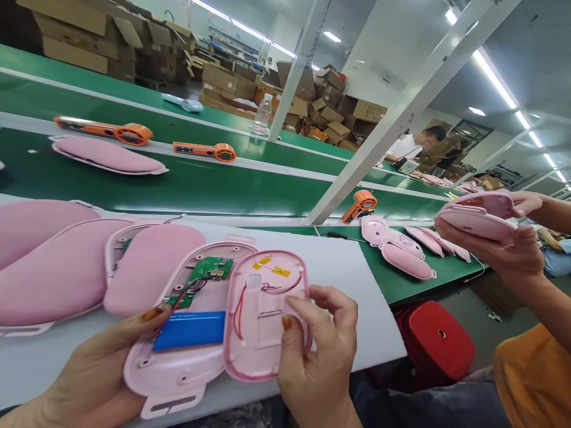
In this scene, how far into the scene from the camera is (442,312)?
68.9 centimetres

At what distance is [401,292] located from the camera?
1.393 ft

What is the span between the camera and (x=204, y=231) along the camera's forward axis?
1.348ft

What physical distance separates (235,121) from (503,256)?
1.466 meters

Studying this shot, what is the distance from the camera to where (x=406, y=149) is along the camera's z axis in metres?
1.700

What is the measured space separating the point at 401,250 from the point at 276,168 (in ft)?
1.834

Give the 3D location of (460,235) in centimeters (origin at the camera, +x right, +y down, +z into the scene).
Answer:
(24.1, 4.1, 20.8)

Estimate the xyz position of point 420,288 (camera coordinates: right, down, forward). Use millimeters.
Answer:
(375, 285, 451)

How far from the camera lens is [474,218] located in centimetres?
17.7

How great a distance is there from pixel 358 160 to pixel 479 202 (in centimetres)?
23.8

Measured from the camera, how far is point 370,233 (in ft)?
1.802

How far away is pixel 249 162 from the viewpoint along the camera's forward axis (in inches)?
27.97

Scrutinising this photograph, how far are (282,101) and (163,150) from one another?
56.2 cm

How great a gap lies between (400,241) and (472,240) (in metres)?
0.369

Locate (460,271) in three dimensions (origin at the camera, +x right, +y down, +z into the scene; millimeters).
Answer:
(641, 290, 550)

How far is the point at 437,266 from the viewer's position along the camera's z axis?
0.540 metres

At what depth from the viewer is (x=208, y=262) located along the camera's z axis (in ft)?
0.871

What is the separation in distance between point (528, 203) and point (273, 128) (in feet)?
3.371
